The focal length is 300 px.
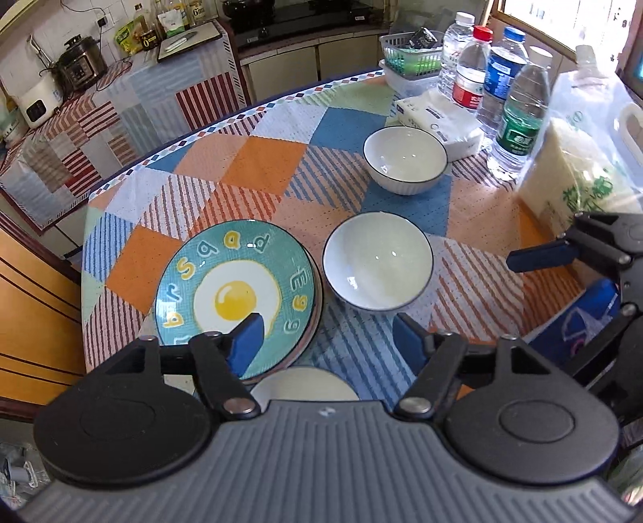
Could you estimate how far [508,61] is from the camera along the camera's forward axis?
11.85 inches

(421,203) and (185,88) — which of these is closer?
(421,203)

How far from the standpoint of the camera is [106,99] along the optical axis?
2.875ft

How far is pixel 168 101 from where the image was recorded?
104.4cm

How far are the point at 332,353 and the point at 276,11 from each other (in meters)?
1.598

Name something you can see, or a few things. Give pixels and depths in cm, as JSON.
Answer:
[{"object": "teal plate", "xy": [235, 294], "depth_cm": 34.4}, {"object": "basket", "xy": [410, 56], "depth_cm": 45.9}, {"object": "tissue pack", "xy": [442, 121], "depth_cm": 42.8}, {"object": "empty white bowl", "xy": [378, 266], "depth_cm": 35.6}]

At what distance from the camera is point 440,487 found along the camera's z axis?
3.4 centimetres

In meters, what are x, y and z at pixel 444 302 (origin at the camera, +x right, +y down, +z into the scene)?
(0.143, 0.065, 0.338)

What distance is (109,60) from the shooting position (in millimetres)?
1005

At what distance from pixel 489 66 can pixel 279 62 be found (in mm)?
1077

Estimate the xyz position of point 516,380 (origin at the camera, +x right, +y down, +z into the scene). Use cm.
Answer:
(4.8, 3.3, 5.9)

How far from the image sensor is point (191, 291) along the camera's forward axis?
0.351 meters

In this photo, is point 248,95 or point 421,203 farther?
point 248,95

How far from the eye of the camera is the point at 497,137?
1.253ft

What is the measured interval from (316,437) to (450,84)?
1.911 ft

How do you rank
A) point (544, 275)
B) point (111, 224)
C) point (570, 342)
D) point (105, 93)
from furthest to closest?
point (105, 93), point (111, 224), point (544, 275), point (570, 342)

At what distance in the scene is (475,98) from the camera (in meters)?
0.417

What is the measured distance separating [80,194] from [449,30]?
5.302 ft
